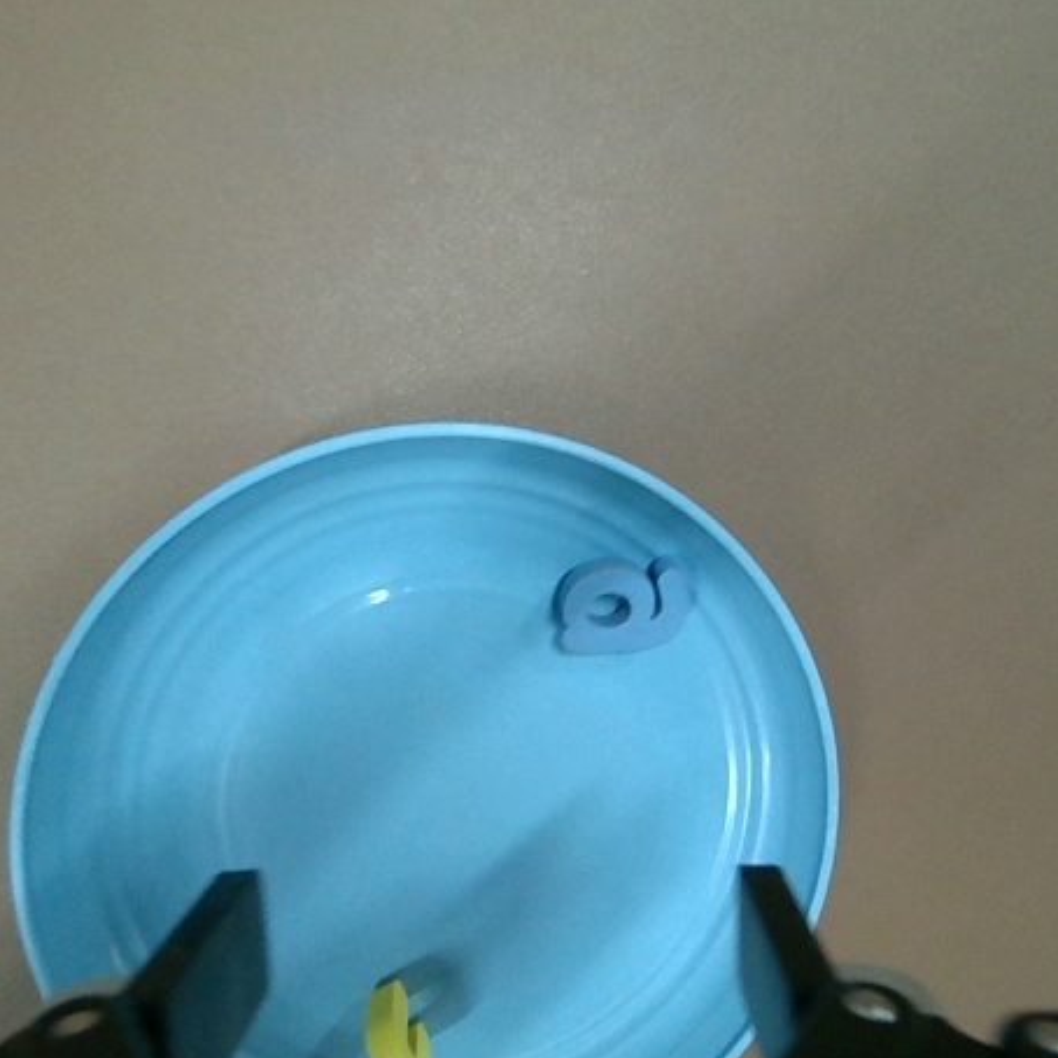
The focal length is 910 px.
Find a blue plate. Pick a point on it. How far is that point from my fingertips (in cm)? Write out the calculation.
Where the fingertips would meet: pixel (502, 889), depth: about 16.4 cm
Blue plate: pixel (320, 690), depth: about 23.0 cm
Forward = object depth - fingertip depth = 23.0 - 16.4 = 6.6 cm
Right of the fingertips: about -5.1 cm
Down from the fingertips: about -2.7 cm
Distance = sqrt(forward^2 + right^2 + down^2) = sqrt(6.6^2 + (-5.1)^2 + (-2.7)^2) = 8.8 cm
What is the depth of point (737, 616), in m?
0.235
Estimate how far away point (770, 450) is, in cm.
24.8
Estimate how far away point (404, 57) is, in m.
0.219
